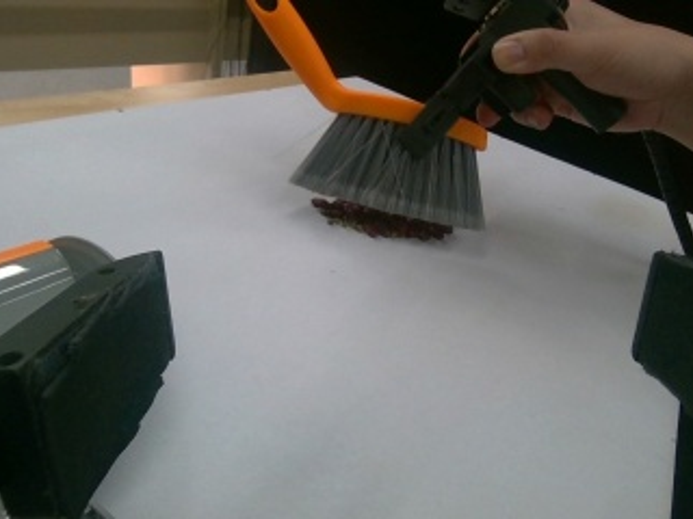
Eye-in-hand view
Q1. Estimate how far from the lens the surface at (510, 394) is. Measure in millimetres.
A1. 249

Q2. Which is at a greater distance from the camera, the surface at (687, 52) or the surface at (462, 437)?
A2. surface at (687, 52)

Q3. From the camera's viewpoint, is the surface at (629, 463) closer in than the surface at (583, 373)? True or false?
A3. true

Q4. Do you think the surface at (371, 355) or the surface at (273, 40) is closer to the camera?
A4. surface at (371, 355)

